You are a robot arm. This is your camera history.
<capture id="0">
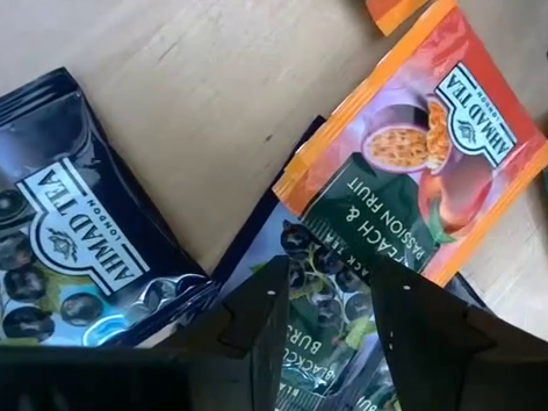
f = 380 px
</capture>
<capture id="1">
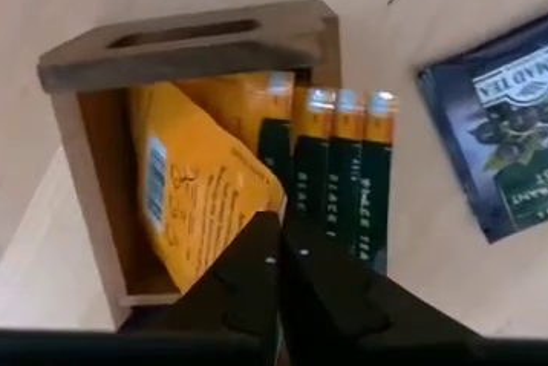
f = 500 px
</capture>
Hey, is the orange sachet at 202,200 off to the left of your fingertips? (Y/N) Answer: Y
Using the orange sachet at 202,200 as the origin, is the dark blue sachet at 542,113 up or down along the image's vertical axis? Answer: up
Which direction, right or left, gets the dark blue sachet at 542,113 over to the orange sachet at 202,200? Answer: left
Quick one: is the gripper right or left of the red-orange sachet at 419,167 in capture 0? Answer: left
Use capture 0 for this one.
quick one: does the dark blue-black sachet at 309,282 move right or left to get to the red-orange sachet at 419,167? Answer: right
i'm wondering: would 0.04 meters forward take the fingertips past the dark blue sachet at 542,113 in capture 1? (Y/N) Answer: N
